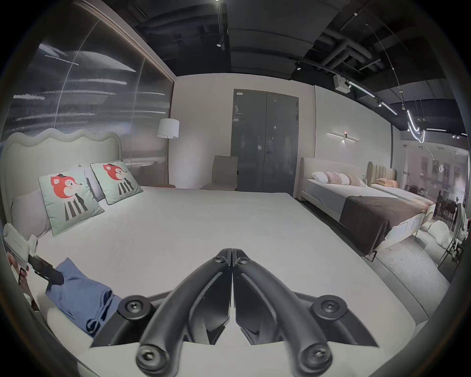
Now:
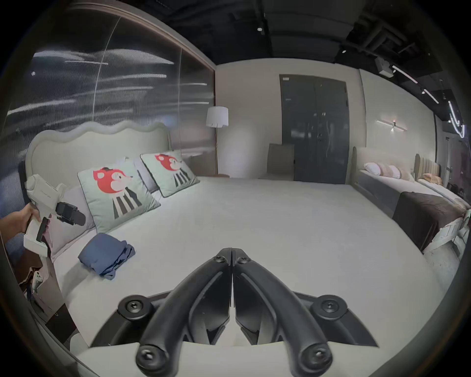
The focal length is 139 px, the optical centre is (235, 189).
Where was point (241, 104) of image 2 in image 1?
[194, 116]
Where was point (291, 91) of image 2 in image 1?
[243, 105]
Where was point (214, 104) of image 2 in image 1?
[168, 115]
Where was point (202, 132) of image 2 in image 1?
[154, 142]
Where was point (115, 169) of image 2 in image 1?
[68, 176]
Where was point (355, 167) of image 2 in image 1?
[302, 176]
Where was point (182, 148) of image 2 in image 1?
[133, 157]
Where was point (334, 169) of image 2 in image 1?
[282, 179]
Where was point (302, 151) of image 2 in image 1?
[249, 162]
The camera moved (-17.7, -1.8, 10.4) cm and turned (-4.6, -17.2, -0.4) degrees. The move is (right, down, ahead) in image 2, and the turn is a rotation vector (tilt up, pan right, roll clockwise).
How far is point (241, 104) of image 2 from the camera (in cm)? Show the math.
Match in image 1: (194, 116)
Lens distortion: too large to triangulate
Depth by eye ≈ 249.4 cm
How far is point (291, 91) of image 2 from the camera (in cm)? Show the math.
Match in image 1: (243, 105)
Lens distortion: too large to triangulate
Depth by eye ≈ 214.7 cm
